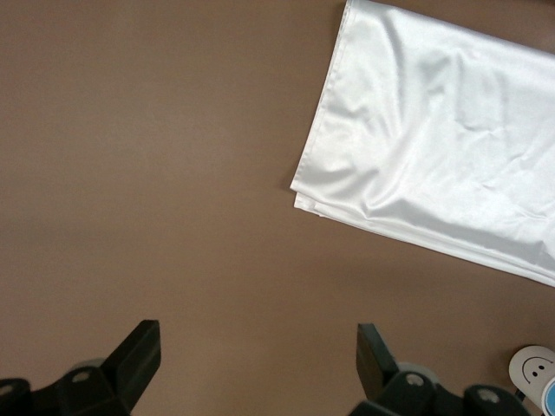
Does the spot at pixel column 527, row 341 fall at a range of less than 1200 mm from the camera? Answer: Yes
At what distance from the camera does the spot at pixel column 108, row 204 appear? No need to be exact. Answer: ~575 mm
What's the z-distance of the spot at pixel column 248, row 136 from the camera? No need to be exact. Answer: ~560 mm
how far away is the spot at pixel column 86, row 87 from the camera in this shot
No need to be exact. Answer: ~554 mm
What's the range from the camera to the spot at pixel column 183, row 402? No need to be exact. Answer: ~613 mm
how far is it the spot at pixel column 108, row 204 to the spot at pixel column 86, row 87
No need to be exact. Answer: ~197 mm
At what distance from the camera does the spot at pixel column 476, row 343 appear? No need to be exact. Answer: ~592 mm
